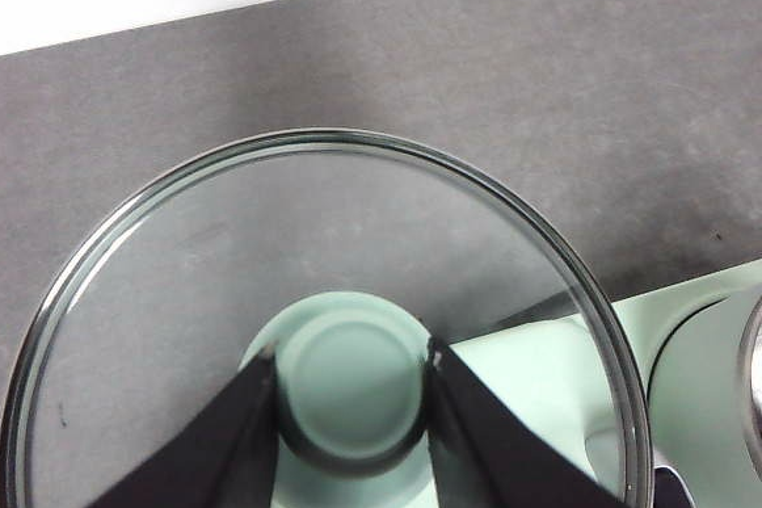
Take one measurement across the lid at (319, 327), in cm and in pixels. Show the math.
Actual size ≈ 15.0 cm
Endpoints: (25, 340), (613, 315)
Size in pixels = √((613 - 25)² + (340 - 315)²) = 589 px
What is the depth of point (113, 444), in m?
0.366
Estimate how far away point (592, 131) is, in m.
0.457
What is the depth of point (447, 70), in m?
0.474
